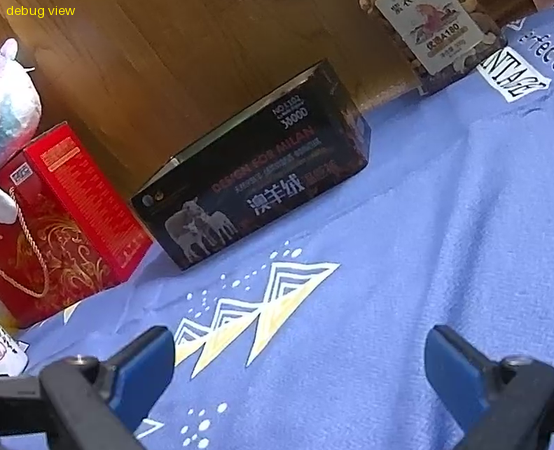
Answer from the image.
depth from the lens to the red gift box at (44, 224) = 57 centimetres
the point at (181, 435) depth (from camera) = 26 centimetres
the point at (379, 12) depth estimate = 44 centimetres
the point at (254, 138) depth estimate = 41 centimetres
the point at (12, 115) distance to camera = 54 centimetres
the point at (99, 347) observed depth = 43 centimetres
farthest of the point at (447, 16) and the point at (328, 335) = the point at (447, 16)
